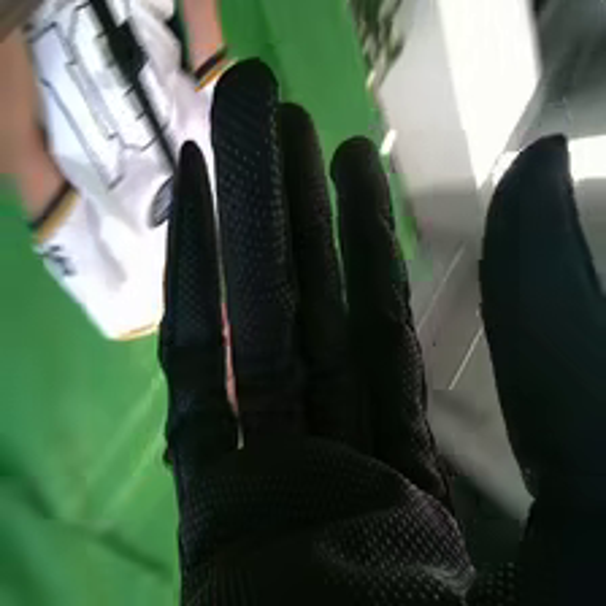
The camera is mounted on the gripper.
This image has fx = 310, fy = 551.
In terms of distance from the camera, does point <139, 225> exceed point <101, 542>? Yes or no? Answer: No.
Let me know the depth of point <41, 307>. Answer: 102.6 cm.
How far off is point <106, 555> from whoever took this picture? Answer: 116.3 cm.
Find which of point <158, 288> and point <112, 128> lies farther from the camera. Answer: Point <158, 288>.
